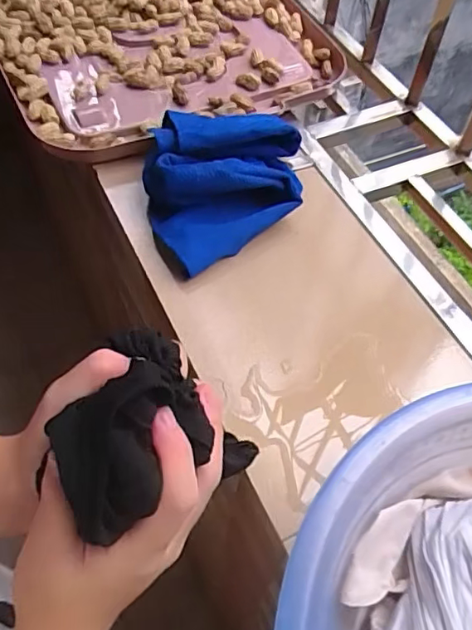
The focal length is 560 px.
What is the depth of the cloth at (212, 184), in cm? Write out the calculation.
Endpoints: (187, 112), (187, 279)
Physical span ≈ 17.1 cm
Apparent span = 279 - 112 = 167 px
Depth = focal length * physical span / apparent span = 560 * 17.1 / 167 = 57.3 cm
